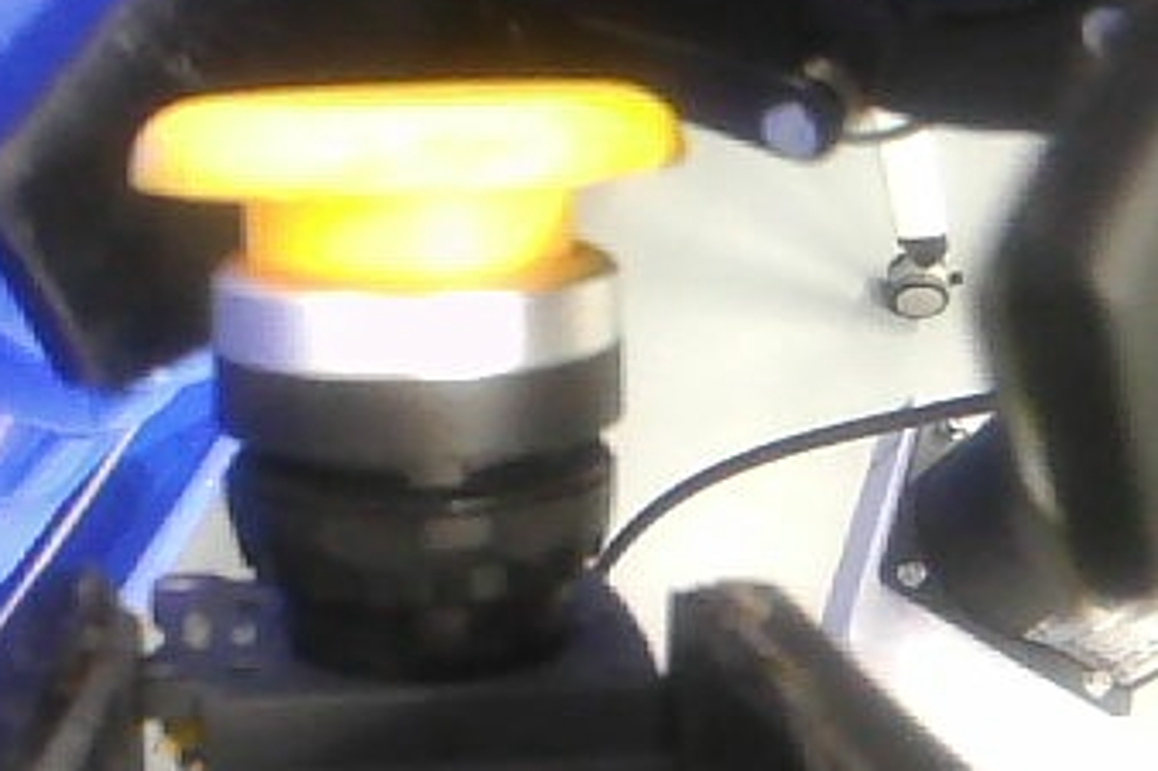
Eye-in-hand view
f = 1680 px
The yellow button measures 12mm across.
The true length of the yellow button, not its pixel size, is 28mm.
